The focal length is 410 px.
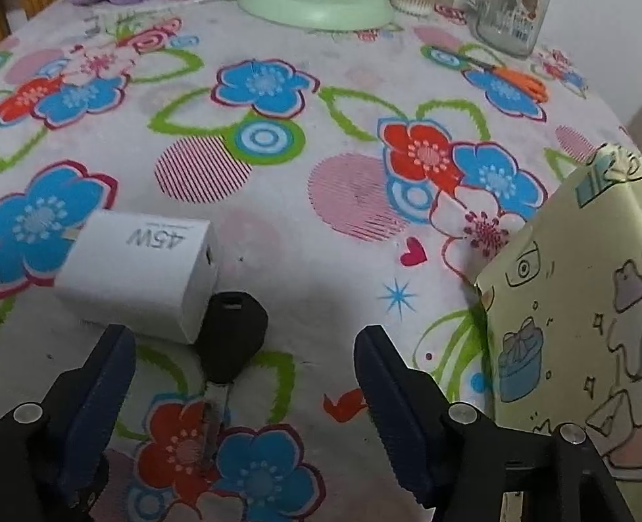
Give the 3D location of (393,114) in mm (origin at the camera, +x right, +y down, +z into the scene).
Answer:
(53, -99, 265)

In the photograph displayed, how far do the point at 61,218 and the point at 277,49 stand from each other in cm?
22.5

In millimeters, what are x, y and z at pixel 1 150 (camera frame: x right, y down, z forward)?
(-208, -71, 199)

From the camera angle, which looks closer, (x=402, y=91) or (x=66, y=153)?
(x=66, y=153)

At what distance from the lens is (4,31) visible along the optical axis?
0.42 m

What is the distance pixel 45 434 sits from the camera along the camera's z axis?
0.201 feet

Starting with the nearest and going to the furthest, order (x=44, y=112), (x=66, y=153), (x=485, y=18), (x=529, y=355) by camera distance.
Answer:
(x=529, y=355)
(x=66, y=153)
(x=44, y=112)
(x=485, y=18)

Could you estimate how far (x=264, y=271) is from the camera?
178mm

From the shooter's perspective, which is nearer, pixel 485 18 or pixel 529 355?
pixel 529 355

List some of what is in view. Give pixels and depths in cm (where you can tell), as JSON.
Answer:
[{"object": "black key", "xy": [231, 338], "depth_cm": 15.2}, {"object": "yellow patterned bag", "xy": [629, 324]}]

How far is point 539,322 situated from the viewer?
0.13 m

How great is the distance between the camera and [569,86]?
36.7 cm

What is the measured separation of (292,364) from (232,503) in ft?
0.19

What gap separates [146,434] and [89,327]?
5.3cm

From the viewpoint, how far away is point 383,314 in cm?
17.4

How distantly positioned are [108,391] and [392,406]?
0.215ft

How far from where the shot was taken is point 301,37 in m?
0.32

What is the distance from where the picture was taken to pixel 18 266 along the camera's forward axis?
0.16 metres
